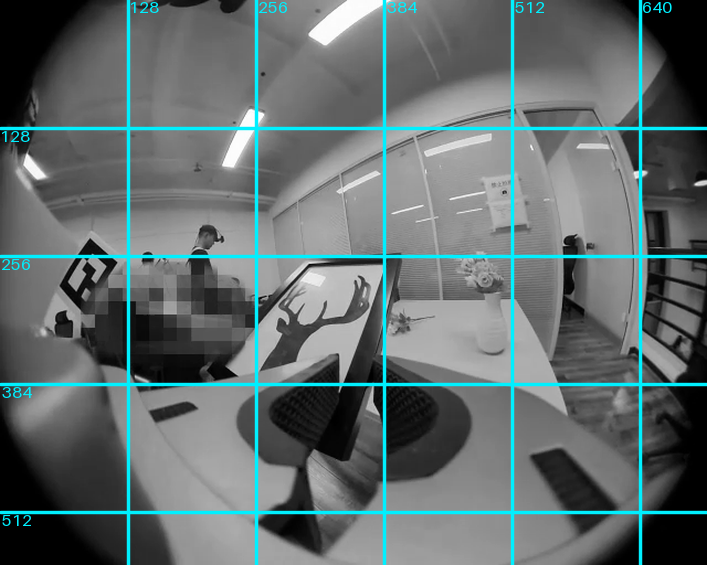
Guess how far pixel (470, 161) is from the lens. It's 1.13 m away.
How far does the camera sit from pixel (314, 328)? Approximately 0.14 m.
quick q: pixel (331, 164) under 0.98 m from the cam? No
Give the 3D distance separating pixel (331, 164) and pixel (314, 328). approx 2.72 m
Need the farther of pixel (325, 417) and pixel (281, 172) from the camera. Pixel (281, 172) lies farther out.
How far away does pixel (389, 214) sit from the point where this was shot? 1.75 m.
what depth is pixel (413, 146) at I'd say 1.43 m.
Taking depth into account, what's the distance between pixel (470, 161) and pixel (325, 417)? The distance is about 1.86 m.
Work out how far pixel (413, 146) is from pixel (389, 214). roughly 0.79 m
